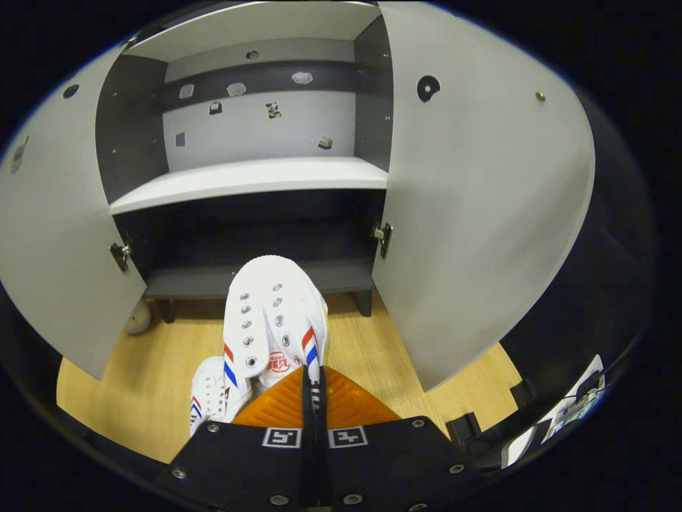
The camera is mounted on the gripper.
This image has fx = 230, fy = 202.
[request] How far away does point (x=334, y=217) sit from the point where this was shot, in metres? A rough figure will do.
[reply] Depth: 0.64 metres.
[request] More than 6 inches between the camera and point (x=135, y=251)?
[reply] yep
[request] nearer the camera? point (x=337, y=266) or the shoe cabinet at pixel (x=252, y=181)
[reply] The closer one is the shoe cabinet at pixel (x=252, y=181).
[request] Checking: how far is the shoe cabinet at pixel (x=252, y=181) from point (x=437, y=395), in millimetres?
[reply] 534 millimetres or so.
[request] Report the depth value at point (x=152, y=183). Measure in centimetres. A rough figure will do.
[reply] The depth is 35 centimetres.
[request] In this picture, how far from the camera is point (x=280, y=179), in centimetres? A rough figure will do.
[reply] Depth: 29 centimetres.
